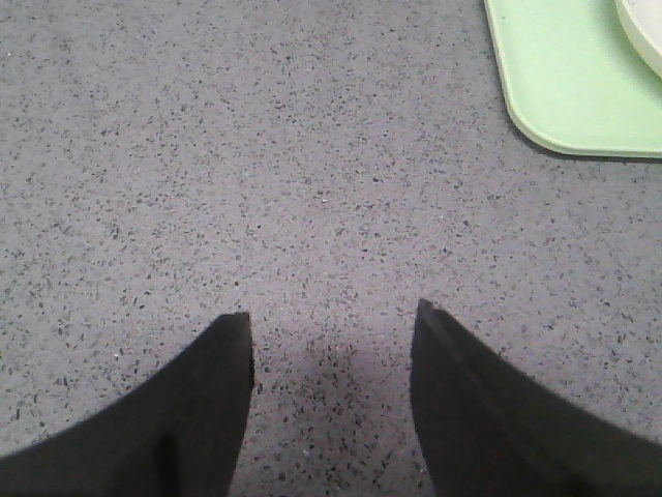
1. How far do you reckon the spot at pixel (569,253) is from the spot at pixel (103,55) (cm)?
Somewhere around 28 cm.
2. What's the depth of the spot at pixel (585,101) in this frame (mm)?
Approximately 311 mm.
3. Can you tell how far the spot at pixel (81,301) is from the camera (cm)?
The depth is 23 cm.
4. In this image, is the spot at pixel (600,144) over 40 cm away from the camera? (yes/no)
no
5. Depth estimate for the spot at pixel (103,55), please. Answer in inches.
About 12 in from the camera.
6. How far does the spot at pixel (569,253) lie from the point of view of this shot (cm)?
I'd estimate 26 cm.
